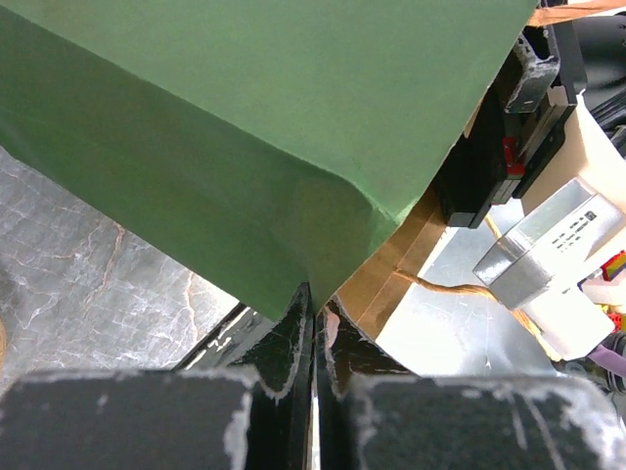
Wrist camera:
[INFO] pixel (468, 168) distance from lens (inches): 8.9
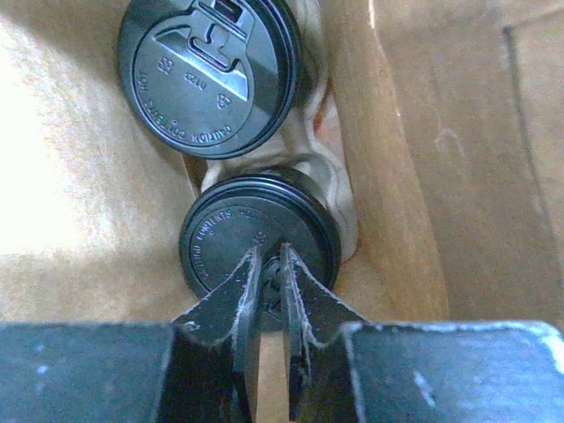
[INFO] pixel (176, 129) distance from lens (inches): 7.1
